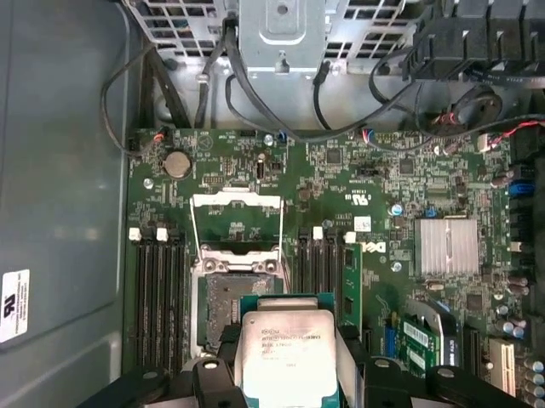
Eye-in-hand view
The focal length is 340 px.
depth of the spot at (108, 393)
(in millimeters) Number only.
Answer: 94
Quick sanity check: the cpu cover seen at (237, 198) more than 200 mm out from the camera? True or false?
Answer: True.
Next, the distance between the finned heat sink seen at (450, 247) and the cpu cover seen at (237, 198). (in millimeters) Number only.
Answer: 165
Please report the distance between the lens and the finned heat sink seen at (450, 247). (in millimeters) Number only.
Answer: 254
